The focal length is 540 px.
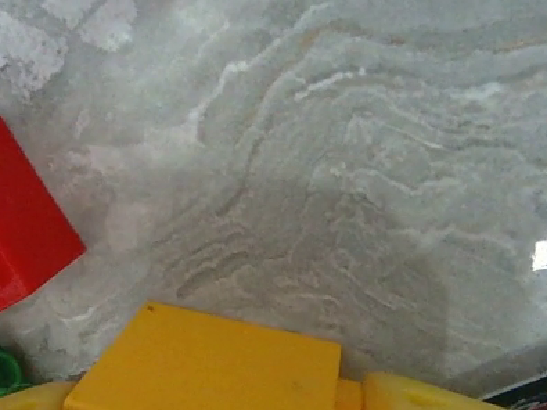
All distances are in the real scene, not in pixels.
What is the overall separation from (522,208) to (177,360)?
0.06 meters

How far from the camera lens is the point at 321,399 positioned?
8.4 centimetres

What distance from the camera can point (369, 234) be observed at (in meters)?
0.09

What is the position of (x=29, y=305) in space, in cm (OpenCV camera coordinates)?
(-5.2, 2.2, 11.1)

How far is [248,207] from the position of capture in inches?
3.74

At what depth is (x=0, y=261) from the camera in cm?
8.6

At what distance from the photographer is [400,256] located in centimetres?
9.3

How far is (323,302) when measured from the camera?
0.10 metres

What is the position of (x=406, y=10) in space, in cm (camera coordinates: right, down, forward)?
(1.9, -2.8, 8.1)

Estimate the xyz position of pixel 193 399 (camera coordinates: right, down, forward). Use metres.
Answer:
(-0.012, 0.029, 0.080)

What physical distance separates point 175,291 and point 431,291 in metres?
0.05

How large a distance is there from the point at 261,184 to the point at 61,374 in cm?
6.5

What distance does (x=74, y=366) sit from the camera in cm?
11.4

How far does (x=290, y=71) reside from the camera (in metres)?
0.09

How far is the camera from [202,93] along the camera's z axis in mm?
90

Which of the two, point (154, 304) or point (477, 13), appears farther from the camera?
point (154, 304)

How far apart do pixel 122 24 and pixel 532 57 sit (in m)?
0.06

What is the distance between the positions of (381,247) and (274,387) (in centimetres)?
2.9

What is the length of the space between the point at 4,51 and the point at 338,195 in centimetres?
6.5

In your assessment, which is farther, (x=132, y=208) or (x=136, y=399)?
(x=132, y=208)
